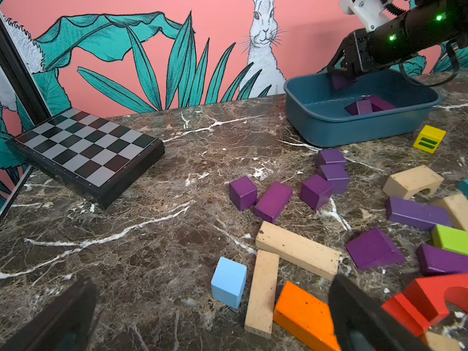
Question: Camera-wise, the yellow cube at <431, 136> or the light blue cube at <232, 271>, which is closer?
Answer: light blue cube

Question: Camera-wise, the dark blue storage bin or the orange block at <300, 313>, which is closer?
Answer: orange block

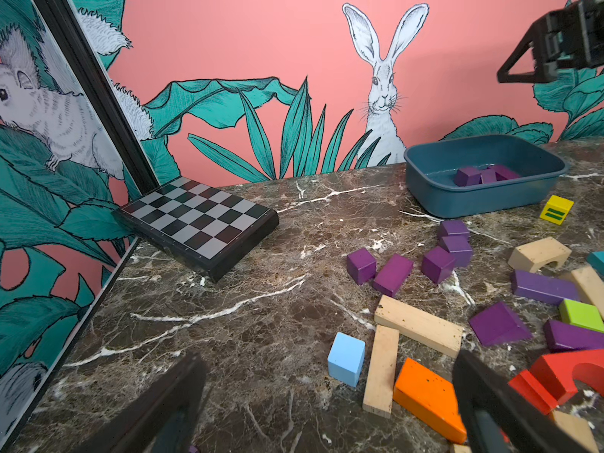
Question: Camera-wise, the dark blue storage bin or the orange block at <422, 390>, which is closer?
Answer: orange block

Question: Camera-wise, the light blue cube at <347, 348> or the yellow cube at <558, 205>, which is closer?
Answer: light blue cube

